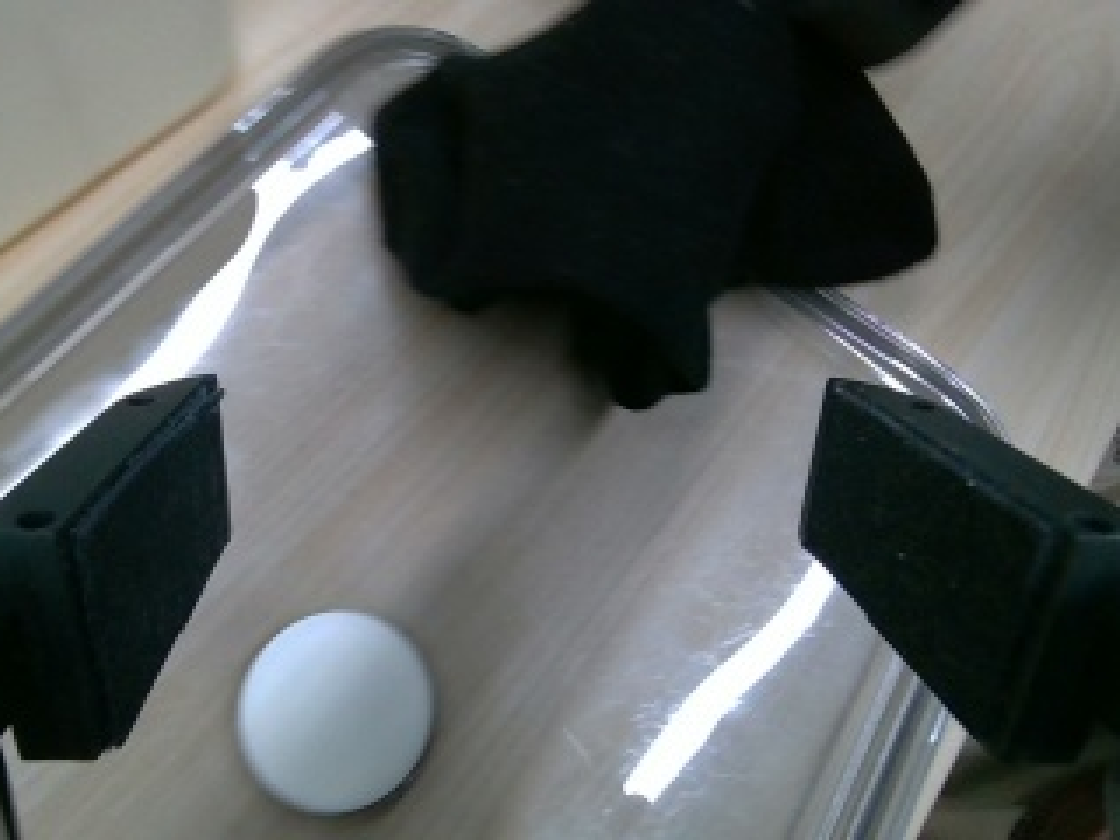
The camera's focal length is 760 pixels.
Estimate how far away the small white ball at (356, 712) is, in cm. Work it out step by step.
Physical span ≈ 3.7 cm
Opposite edges: (236, 712), (435, 712)
Span in the image = 435 - 236 = 199 px
Depth = focal length × physical span / span in the image = 760 × 3.7 / 199 = 14.1 cm
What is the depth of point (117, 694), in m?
0.069
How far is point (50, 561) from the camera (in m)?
0.062
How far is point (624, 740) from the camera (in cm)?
15.2
